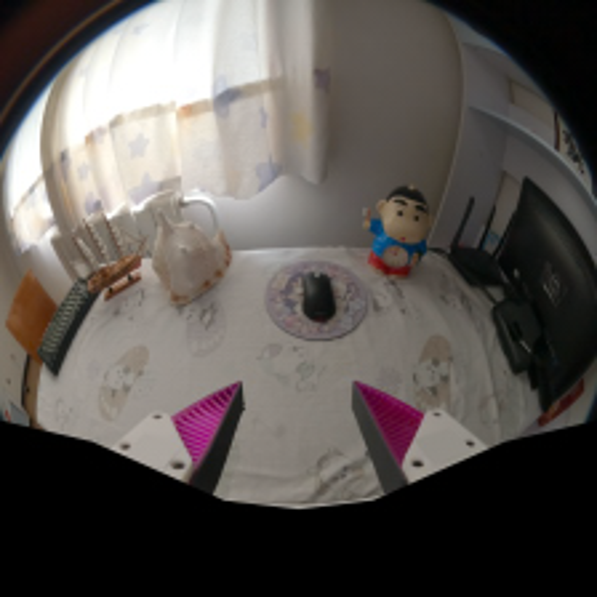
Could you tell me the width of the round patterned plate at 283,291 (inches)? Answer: 8.5 in
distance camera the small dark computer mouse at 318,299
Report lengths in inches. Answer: 18.5 in
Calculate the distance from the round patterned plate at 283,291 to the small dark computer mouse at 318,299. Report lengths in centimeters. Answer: 8.9 cm
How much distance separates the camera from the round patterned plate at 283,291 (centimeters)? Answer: 51.7 cm
